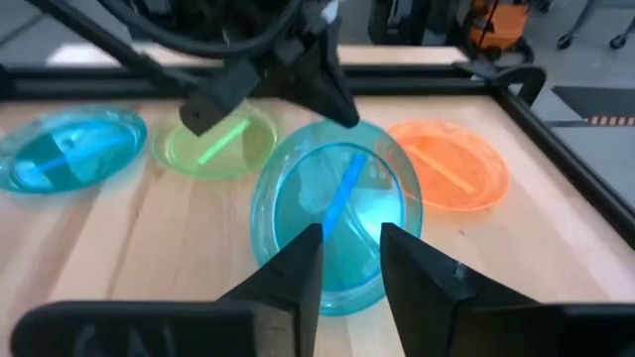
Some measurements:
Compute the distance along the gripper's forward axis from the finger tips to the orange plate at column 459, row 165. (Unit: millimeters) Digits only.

279

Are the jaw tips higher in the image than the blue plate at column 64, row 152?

no

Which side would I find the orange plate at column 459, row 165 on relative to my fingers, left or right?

right

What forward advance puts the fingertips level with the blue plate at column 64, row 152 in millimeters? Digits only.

257

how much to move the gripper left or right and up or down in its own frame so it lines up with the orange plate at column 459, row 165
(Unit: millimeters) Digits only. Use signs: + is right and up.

(161, -65)

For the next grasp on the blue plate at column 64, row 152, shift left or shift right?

left

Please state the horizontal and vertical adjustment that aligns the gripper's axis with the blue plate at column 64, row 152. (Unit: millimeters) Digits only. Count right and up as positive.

(-301, -42)

